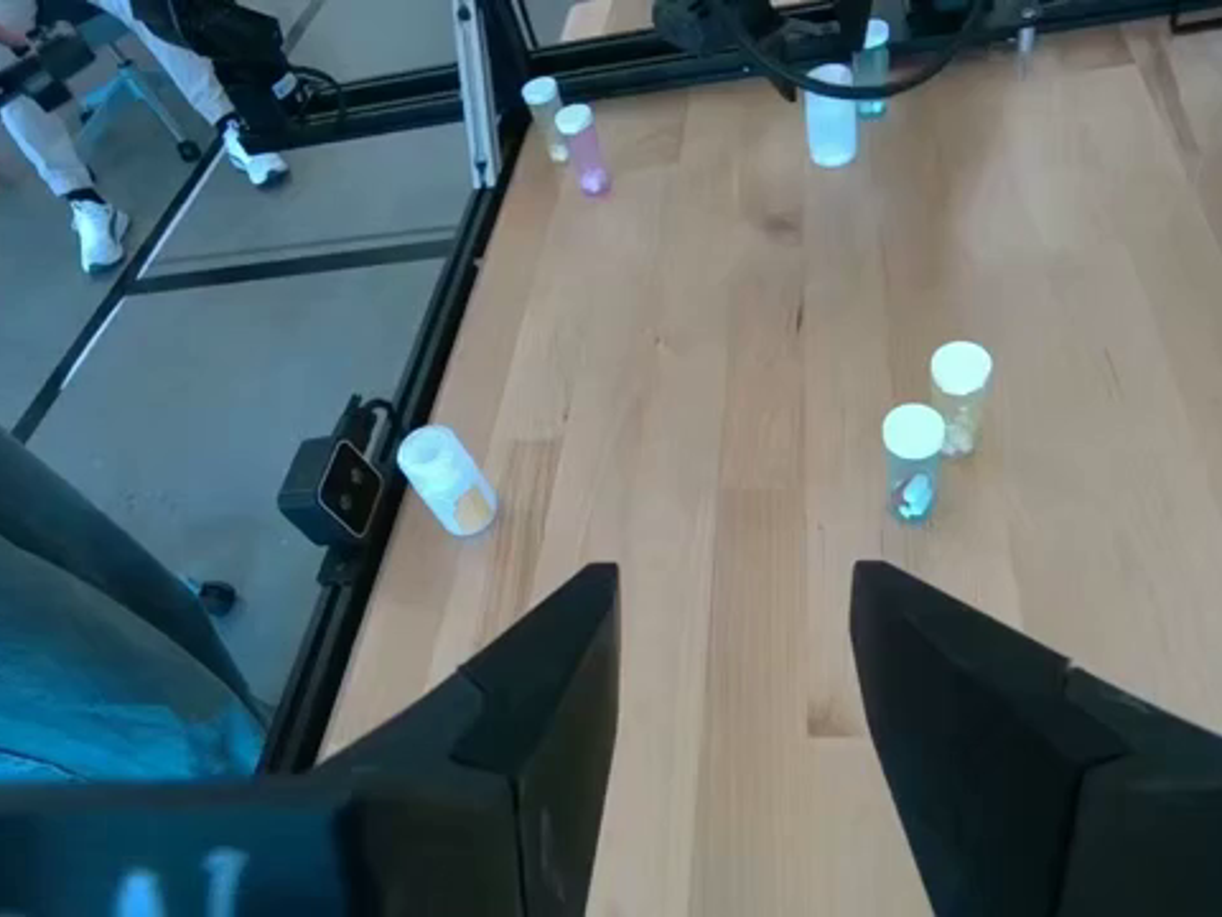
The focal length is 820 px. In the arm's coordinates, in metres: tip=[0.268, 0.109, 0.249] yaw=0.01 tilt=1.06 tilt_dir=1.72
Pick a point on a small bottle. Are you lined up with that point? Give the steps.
Small bottle: at (436, 462)
Where the gripper would land if lowered straight down: below the picture
Gap right in the picture ≈ -0.188 m
Gap up in the picture ≈ 0.206 m
Picture right, in the arm's axes = (cos(yaw), sin(yaw)) = (cos(0.01), sin(0.01)) = (1.000, 0.010)
Picture up, in the arm's axes = (-sin(yaw), cos(yaw)) = (-0.010, 1.000)
Move = gap right × picture right + gap up × picture up = -0.188 × (1.000, 0.010) + 0.206 × (-0.010, 1.000) = (-0.190, 0.204) m
New position = tip + move = (0.268, 0.109) + (-0.190, 0.204) = (0.078, 0.313) m
Length of the move = √((-0.190)² + 0.204²) = 0.279 m
Lined up (within 0.02 m)? 0.279 ≥ 0.02, so no
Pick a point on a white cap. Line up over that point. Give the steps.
White cap: at (963, 365)
Where the gripper would land if lowered straight down: below the picture
Gap right in the picture ≈ 0.075 m
Gap up in the picture ≈ 0.217 m
Picture right, in the arm's axes = (cos(yaw), sin(yaw)) = (cos(0.01), sin(0.01)) = (1.000, 0.010)
Picture up, in the arm's axes = (-sin(yaw), cos(yaw)) = (-0.010, 1.000)
Move = gap right × picture right + gap up × picture up = 0.075 × (1.000, 0.010) + 0.217 × (-0.010, 1.000) = (0.073, 0.218) m
New position = tip + move = (0.268, 0.109) + (0.073, 0.218) = (0.341, 0.327) m
Length of the move = √(0.073² + 0.218²) = 0.230 m
Already lined up (within 0.02 m)? 0.230 ≥ 0.02, so no
